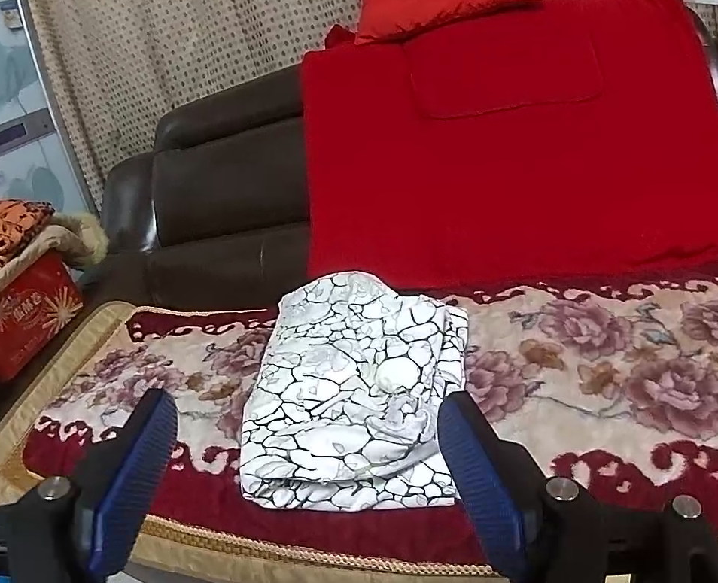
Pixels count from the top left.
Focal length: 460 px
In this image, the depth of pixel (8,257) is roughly 0.720 m.
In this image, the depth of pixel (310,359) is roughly 0.533 m.
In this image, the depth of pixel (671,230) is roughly 0.673 m.
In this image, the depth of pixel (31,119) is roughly 1.134 m.
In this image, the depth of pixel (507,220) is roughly 0.789 m.
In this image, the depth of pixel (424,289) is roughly 0.821 m.
